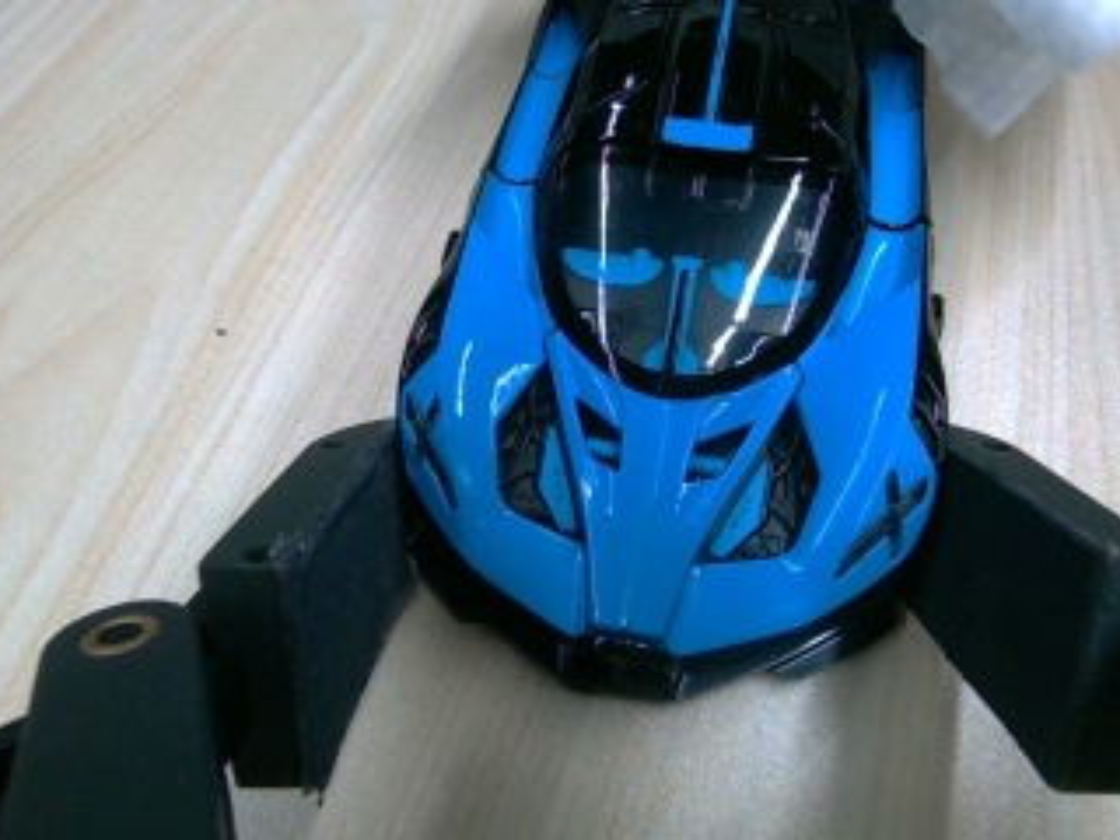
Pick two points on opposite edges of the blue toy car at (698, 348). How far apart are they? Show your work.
Real span ≈ 6.0 cm
Edge pixels: (407, 348), (936, 348)
Apparent span = 936 − 407 = 529 px
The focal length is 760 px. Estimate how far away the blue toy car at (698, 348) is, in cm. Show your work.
Distance from the camera = focal length × real span / apparent span = 760 × 6.0 / 529 = 8.6 cm
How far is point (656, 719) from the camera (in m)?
0.097
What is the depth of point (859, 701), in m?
0.098
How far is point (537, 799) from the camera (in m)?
0.093
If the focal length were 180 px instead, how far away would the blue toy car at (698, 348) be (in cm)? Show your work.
Distance from the camera = focal length × real span / apparent span = 180 × 6.0 / 529 = 2.0 cm
